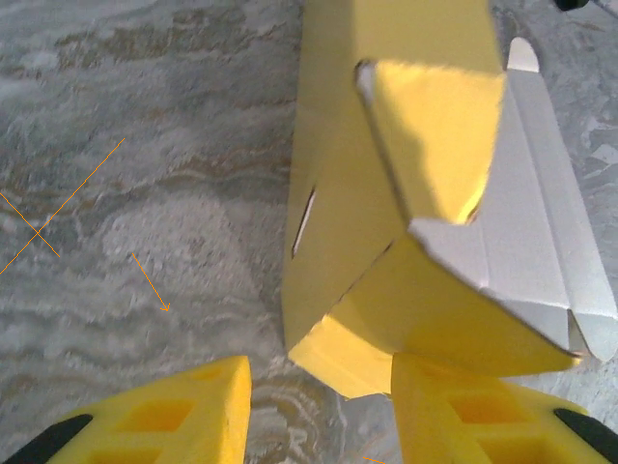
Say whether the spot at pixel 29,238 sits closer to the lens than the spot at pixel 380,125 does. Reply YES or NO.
NO
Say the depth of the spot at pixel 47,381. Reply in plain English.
The camera depth at the spot at pixel 47,381 is 14.3 centimeters.
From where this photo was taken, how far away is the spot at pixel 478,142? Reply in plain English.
The spot at pixel 478,142 appears at a camera distance of 7.4 centimeters.
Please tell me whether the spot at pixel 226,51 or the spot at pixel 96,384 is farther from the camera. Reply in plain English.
As for the spot at pixel 226,51 and the spot at pixel 96,384, the farther away is the spot at pixel 226,51.
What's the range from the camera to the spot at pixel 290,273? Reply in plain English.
Measured from the camera, the spot at pixel 290,273 is 16.4 centimeters away.
